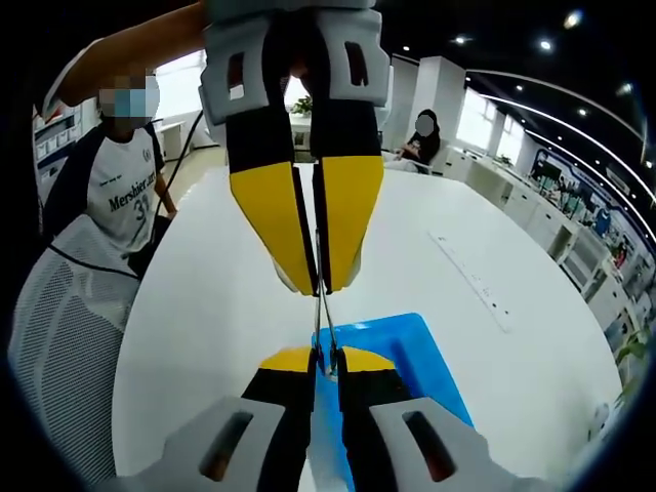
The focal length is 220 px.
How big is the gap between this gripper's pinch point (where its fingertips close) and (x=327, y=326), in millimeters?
134

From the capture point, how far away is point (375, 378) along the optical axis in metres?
0.07

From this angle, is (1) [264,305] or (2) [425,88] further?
(2) [425,88]

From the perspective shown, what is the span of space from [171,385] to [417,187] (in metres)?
0.84

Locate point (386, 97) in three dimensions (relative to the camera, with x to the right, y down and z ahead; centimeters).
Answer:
(2.1, -5.7, 6.4)

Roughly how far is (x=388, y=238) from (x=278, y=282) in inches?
9.41

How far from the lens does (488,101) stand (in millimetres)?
3390

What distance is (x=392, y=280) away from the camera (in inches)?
13.12

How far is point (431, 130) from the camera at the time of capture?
1796 millimetres

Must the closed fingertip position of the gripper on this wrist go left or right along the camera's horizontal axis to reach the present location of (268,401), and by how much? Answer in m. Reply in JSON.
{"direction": "left", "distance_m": 0.025}

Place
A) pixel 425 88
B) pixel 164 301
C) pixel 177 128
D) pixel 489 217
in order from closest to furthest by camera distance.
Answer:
pixel 164 301 < pixel 489 217 < pixel 177 128 < pixel 425 88

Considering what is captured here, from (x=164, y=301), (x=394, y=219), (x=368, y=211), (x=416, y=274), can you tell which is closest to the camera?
(x=368, y=211)

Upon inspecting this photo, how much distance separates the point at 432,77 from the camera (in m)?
2.72

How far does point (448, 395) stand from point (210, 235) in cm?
43.3

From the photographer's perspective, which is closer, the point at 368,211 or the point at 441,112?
the point at 368,211

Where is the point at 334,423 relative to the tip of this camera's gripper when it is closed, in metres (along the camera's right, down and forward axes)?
(0.001, 0.107, 0.038)

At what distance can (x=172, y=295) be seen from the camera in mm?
247

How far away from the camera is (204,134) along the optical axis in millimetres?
3413

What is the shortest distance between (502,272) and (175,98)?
516.8 cm

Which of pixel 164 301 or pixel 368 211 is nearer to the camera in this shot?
pixel 368 211

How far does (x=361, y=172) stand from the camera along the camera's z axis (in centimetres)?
6.6

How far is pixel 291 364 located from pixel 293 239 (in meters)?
0.06

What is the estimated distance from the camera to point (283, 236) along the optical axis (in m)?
0.07

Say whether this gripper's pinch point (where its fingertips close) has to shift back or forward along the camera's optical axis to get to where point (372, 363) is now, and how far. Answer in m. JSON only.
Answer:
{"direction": "back", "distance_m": 0.040}

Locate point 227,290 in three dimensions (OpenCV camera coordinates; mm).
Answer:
(-143, 55, 275)

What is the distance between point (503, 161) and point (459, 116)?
6.022ft

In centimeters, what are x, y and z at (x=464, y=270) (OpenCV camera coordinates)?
(27.1, 3.9, 37.6)
